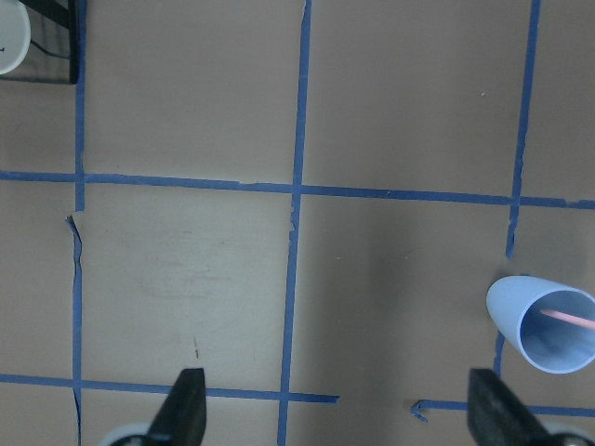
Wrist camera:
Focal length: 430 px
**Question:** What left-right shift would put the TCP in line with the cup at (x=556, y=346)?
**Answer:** 239 millimetres to the right

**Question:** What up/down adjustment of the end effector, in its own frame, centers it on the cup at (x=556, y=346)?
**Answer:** 92 millimetres down

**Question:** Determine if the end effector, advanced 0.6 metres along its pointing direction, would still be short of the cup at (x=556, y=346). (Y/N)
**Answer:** N

